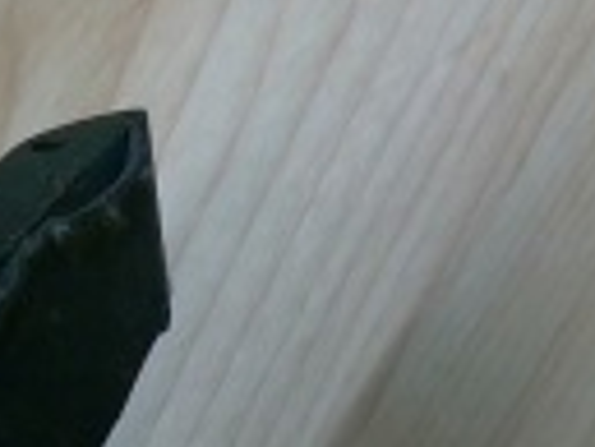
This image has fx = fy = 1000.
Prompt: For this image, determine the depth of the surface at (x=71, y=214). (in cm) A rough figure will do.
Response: Close to 8 centimetres.

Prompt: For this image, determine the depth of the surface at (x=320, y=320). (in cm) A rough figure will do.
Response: Close to 13 centimetres.

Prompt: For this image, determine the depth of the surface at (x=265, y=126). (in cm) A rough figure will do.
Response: Close to 14 centimetres.

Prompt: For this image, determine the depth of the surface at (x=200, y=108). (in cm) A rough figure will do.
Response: Close to 15 centimetres.

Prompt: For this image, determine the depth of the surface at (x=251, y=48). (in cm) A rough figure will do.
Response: Close to 15 centimetres.

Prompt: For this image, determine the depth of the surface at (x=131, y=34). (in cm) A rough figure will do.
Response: Close to 15 centimetres.

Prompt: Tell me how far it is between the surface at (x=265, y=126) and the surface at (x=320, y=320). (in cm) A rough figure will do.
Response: Around 3 centimetres, point to point.

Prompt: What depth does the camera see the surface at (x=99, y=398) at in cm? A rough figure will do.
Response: 9 centimetres from the camera.

